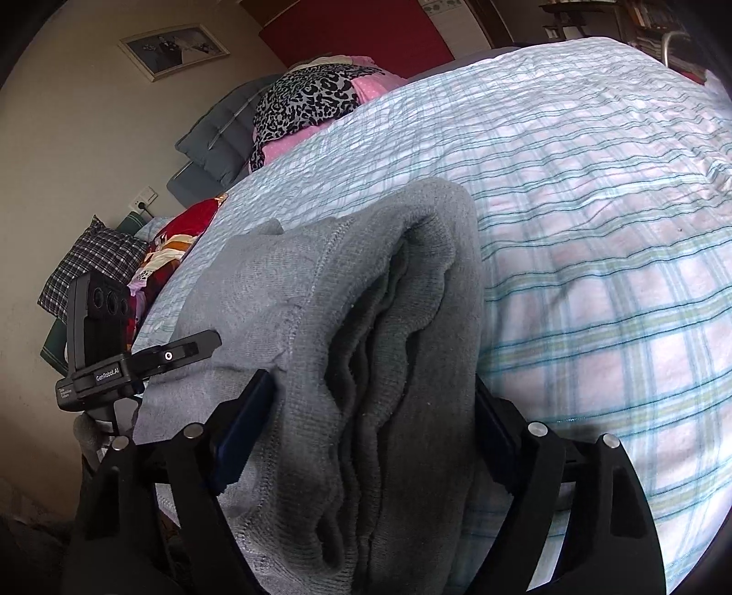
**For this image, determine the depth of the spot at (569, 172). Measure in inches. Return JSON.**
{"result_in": 6.0}

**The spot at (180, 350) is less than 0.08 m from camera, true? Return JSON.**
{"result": false}

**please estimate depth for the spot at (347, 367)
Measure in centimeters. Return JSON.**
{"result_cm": 9.0}

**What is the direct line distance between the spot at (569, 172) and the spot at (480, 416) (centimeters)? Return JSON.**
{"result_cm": 19.2}

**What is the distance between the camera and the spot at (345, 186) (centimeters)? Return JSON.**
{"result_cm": 36.8}

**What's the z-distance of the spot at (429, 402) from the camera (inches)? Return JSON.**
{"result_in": 3.5}

